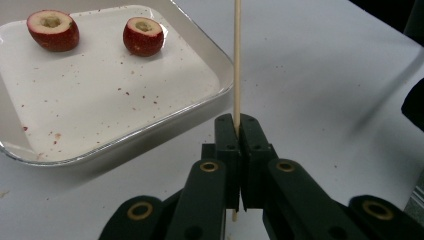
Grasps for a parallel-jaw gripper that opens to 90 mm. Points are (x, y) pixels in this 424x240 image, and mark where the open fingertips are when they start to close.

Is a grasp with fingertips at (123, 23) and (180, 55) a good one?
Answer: Yes

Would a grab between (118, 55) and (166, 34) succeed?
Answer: Yes

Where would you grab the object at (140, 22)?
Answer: [[110, 41], [176, 46]]

